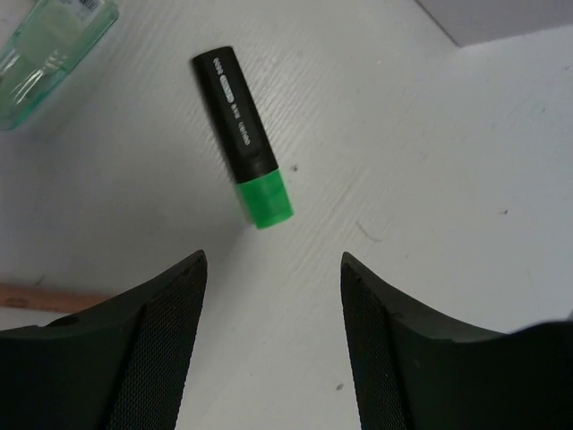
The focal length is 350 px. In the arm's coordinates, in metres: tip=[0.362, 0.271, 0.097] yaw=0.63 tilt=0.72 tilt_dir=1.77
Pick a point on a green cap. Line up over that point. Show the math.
Green cap: at (266, 199)
Where the gripper would land: (231, 216)
Gap right in the picture ~ 0.017 m
Gap up in the picture ~ 0.013 m
Picture right, in the arm's axes = (cos(yaw), sin(yaw)) = (cos(0.63), sin(0.63)) = (0.808, 0.589)
Picture up, in the arm's axes = (-sin(yaw), cos(yaw)) = (-0.589, 0.808)
Move = gap right * picture right + gap up * picture up = 0.017 * (0.808, 0.589) + 0.013 * (-0.589, 0.808) = (0.006, 0.021) m
Goal = tip + move = (0.362, 0.271) + (0.006, 0.021) = (0.368, 0.292) m
Length of the move = sqrt(0.006**2 + 0.021**2) = 0.022 m
Lined up already (within 0.02 m)? 0.022 >= 0.02, so no
